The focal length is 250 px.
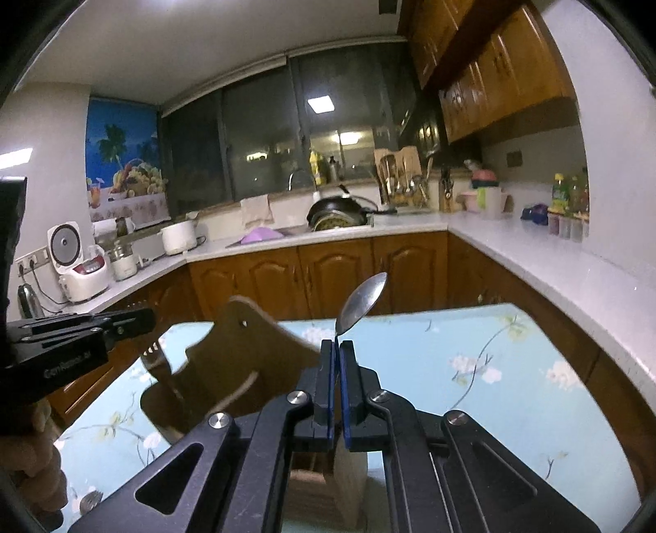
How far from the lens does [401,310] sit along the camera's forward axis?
1.235 meters

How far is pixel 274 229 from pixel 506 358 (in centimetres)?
167.3

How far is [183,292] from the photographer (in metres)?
1.287

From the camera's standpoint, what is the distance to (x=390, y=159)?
4.295 ft

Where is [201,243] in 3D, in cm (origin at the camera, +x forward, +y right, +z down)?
(178.4, -103.2, -29.8)

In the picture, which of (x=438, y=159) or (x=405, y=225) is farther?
(x=438, y=159)

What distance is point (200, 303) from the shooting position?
141.7 cm

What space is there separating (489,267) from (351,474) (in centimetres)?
72.8

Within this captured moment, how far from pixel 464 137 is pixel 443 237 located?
70.2cm

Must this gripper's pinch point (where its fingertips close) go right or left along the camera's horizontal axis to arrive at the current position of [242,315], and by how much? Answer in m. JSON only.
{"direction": "left", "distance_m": 0.060}

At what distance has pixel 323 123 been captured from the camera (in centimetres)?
160.6

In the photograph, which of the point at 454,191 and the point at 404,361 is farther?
the point at 454,191

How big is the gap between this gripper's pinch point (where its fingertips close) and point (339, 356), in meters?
0.018

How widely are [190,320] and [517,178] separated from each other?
2.091m

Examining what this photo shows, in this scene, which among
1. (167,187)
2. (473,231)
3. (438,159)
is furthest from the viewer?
(167,187)

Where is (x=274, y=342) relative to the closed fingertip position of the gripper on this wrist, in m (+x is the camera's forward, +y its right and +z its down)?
(0.025, -0.038, 0.002)

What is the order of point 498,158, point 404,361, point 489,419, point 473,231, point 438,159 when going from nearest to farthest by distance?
point 489,419, point 404,361, point 473,231, point 498,158, point 438,159

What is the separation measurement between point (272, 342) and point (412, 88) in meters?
2.040

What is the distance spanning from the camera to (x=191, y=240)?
1595 mm

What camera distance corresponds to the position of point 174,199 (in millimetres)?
1929

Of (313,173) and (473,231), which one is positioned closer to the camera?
(473,231)

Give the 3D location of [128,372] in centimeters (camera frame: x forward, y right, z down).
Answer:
(36.9, -42.1, 18.6)

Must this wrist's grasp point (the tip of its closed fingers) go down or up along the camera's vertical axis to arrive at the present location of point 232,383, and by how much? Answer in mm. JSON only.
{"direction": "down", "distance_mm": 41}

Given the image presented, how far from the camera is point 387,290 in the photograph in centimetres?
120.8

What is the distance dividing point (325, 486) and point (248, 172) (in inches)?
81.78

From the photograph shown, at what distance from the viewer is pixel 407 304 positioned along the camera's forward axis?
3.995 feet

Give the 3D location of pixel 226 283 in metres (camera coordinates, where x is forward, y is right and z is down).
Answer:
(1.335, -0.594, 0.012)
